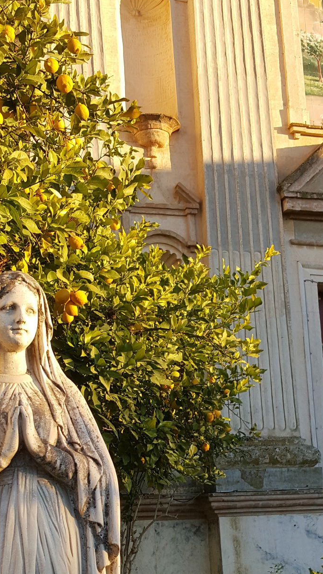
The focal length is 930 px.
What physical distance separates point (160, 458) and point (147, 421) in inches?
29.8

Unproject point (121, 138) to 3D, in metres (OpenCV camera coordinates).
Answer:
(-0.35, -1.26, 8.27)

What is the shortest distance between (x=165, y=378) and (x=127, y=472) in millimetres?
991

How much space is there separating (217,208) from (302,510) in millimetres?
2672

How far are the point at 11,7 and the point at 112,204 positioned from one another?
1125mm

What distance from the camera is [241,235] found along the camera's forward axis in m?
8.14

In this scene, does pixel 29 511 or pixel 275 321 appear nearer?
pixel 29 511

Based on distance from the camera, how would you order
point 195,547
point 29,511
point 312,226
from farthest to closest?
1. point 312,226
2. point 195,547
3. point 29,511

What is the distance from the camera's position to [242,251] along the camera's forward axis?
810 cm

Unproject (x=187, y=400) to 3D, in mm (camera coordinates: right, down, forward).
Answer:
(167, 720, 5857)

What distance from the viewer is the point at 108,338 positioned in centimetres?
504

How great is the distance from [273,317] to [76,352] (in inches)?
129

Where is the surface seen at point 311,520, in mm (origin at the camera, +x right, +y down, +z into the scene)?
(1226, 1895, 7382)

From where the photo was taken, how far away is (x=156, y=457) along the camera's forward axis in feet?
18.6

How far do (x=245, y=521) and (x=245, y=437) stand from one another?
2.22 feet

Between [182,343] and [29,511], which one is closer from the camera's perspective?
[29,511]

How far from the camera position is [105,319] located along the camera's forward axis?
5.18m

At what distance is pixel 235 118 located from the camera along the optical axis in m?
8.48

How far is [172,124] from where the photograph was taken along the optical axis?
8.34m

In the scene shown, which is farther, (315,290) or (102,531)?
(315,290)

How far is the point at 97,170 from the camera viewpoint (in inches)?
203

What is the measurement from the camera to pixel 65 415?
9.62 feet

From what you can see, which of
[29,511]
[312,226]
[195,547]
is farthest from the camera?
[312,226]
